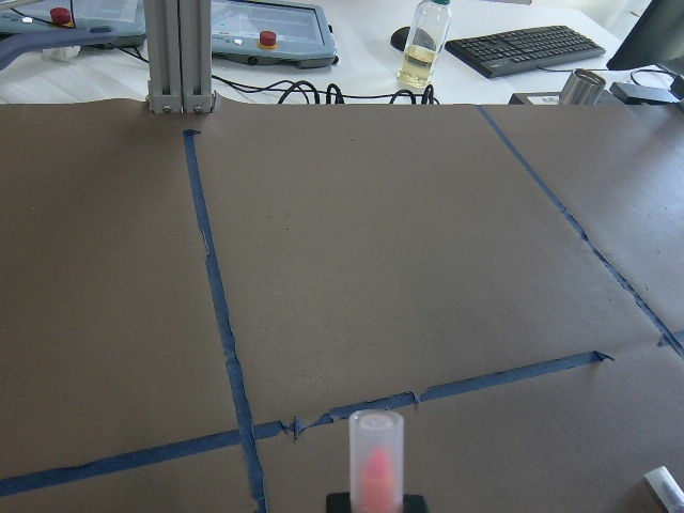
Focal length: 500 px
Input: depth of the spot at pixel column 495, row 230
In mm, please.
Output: I'd estimate 524 millimetres.
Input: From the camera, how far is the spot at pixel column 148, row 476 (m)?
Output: Close to 0.301 metres.
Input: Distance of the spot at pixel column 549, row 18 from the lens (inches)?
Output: Close to 51.9 inches.
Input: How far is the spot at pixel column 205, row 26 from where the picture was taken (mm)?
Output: Roughly 486 millimetres.
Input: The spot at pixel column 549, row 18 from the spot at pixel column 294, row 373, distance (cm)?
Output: Roughly 133.3 centimetres.
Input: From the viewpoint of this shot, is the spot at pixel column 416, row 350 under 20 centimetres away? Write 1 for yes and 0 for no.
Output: 0
